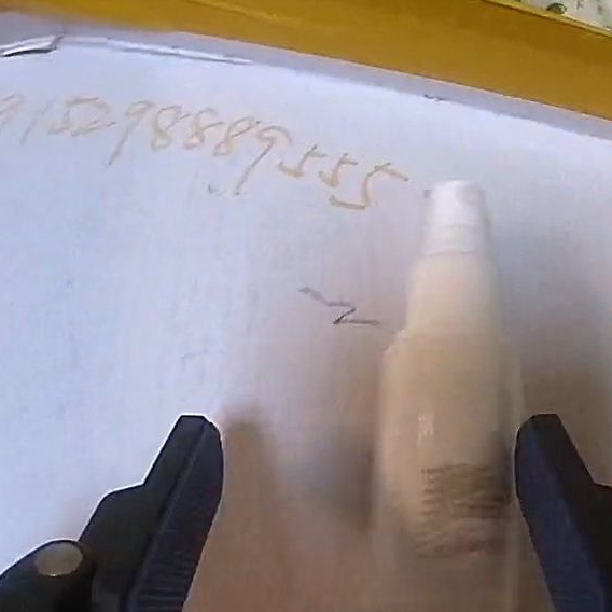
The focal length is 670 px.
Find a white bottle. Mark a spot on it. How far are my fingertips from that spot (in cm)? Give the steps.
Where the fingertips would meet: at (365, 431), depth ≈ 13.1 cm
White bottle: at (444, 537), depth ≈ 12.7 cm
Ahead = object depth − fingertip depth = 12.7 − 13.1 = -0.4 cm
Right of the fingertips ≈ 1.6 cm
Down from the fingertips ≈ 2.2 cm
Total distance = √(ahead² + right² + down²) = √((-0.4)² + 1.6² + 2.2²) = 2.7 cm
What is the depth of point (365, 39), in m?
0.170
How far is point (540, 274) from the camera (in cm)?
17.6
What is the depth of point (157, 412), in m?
0.136
